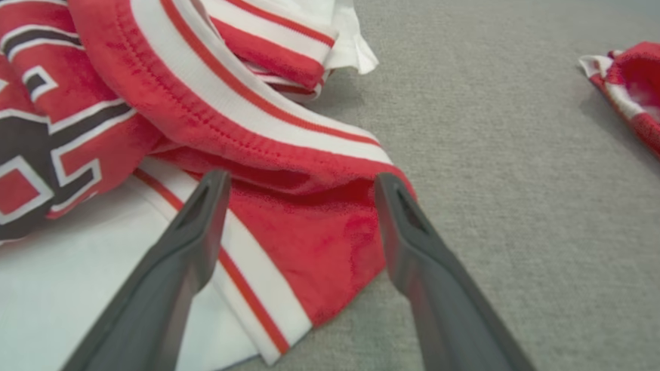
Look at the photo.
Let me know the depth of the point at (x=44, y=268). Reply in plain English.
In camera coordinates, the point at (x=44, y=268) has a depth of 11.9 centimetres.
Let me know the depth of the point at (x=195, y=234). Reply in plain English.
In camera coordinates, the point at (x=195, y=234) has a depth of 8.1 centimetres.
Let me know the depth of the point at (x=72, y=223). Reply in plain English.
In camera coordinates, the point at (x=72, y=223) has a depth of 12.9 centimetres.
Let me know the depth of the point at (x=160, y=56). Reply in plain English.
In camera coordinates, the point at (x=160, y=56) has a depth of 10.5 centimetres.
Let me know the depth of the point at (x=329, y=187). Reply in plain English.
In camera coordinates, the point at (x=329, y=187) has a depth of 12.4 centimetres.
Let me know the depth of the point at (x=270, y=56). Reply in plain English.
In camera coordinates, the point at (x=270, y=56) has a depth of 14.4 centimetres.
